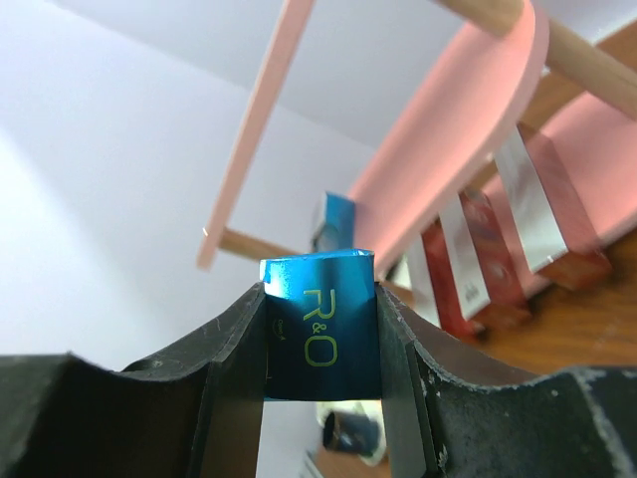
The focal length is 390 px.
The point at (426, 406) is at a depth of 8cm.
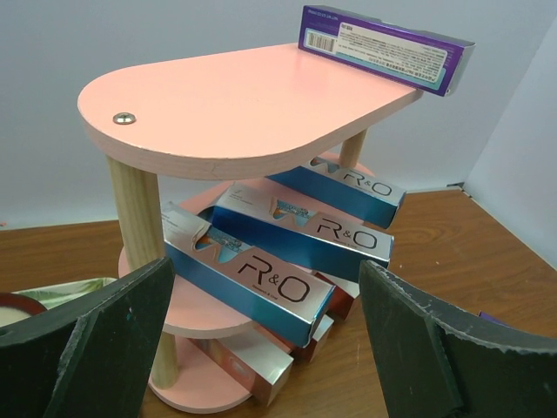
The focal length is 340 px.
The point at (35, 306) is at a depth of 46cm.
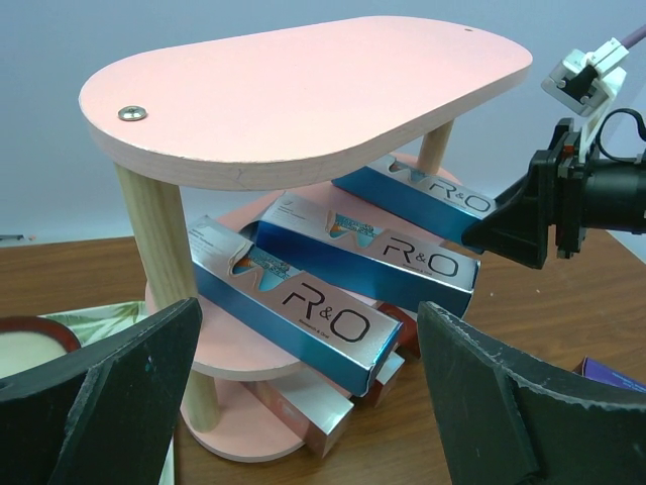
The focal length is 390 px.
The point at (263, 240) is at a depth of 35cm.
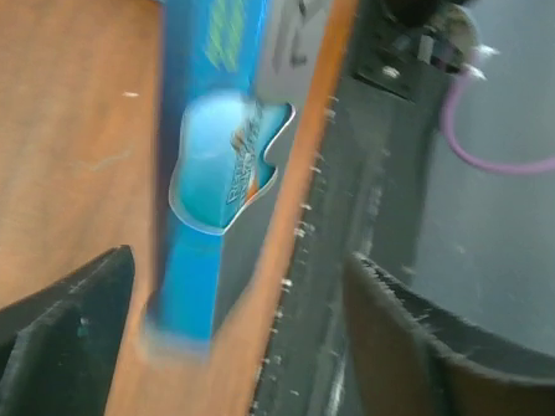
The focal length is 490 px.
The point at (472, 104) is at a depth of 50cm.
